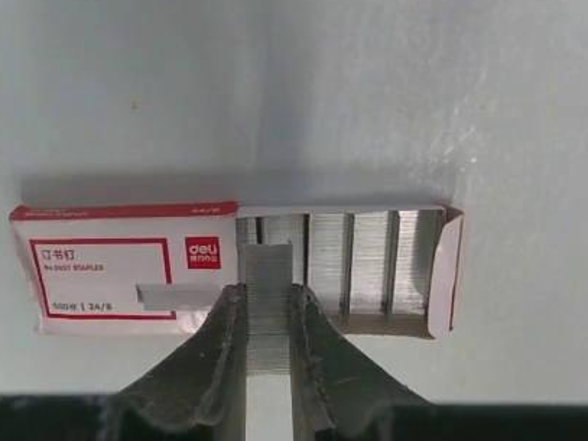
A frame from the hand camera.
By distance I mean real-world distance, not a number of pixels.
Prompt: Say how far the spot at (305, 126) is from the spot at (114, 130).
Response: 2.2 inches.

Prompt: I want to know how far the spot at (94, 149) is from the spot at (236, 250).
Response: 2.0 inches.

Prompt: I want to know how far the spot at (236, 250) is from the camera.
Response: 6.3 inches.

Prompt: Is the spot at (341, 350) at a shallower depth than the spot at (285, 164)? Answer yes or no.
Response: Yes.

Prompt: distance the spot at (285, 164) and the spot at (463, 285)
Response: 2.6 inches.

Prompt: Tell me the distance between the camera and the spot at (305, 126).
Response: 6.3 inches.

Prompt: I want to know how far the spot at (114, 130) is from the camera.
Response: 6.4 inches.

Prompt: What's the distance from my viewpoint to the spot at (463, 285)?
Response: 6.8 inches.

